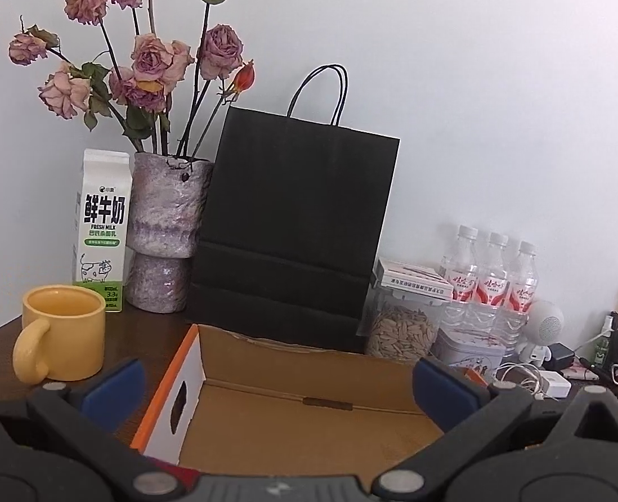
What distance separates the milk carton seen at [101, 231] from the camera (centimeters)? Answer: 53.4 centimeters
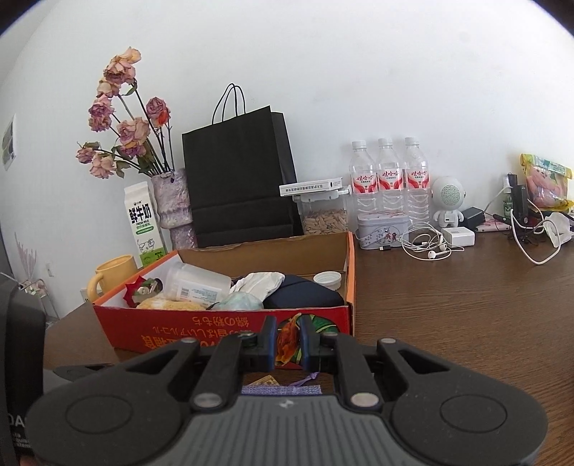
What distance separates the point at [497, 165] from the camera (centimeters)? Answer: 49.2 centimeters
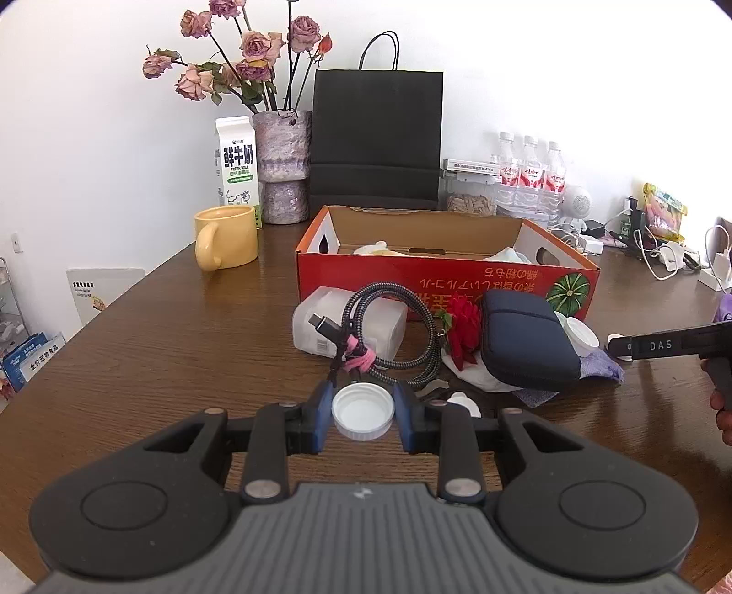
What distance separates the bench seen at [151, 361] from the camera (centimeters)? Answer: 26.9 centimeters
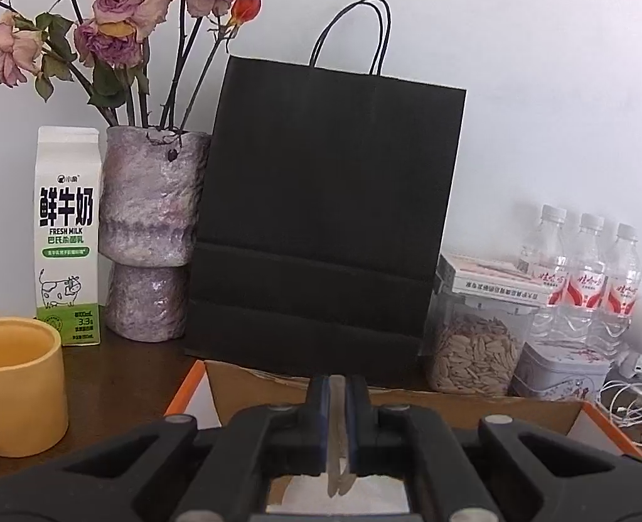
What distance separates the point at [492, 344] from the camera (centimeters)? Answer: 48.3 centimeters
